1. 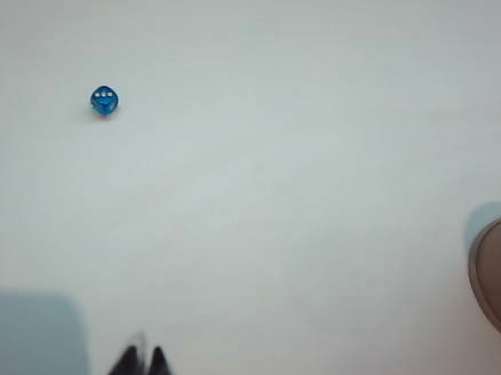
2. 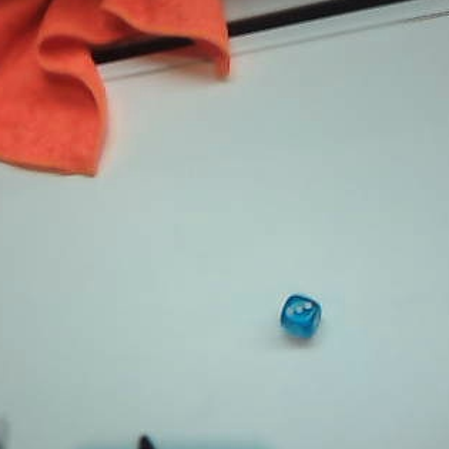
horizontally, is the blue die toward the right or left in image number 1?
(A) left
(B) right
(A)
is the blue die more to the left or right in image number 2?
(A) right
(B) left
(A)
